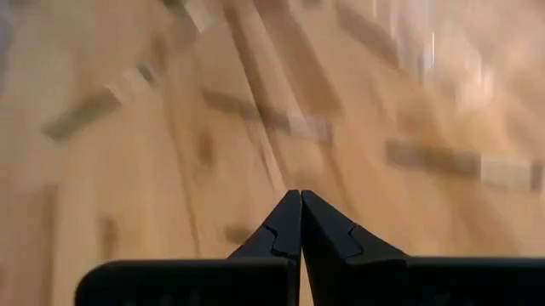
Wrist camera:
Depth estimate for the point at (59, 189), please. The camera is 10.6 inches from the point at (59, 189).
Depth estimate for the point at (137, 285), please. The camera is 1.3 inches from the point at (137, 285).
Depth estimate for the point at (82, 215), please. The camera is 10.1 inches from the point at (82, 215).
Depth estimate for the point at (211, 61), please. The camera is 12.5 inches from the point at (211, 61).
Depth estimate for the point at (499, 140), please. The camera is 9.9 inches from the point at (499, 140).
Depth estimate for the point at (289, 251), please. The camera is 2.4 inches from the point at (289, 251).
